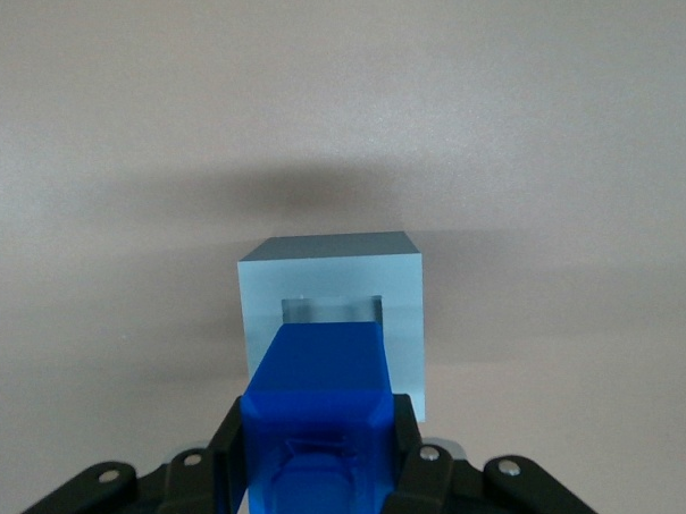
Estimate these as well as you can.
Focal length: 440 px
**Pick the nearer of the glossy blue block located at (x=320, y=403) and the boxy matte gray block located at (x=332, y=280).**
the glossy blue block

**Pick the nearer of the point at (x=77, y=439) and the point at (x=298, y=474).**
the point at (x=298, y=474)

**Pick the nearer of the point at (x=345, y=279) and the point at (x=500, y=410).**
the point at (x=345, y=279)

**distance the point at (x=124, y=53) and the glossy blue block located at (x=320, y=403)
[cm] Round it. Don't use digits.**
twenty-six centimetres

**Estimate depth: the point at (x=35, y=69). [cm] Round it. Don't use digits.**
twenty-eight centimetres

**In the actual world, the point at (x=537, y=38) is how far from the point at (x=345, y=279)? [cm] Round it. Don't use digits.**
nineteen centimetres

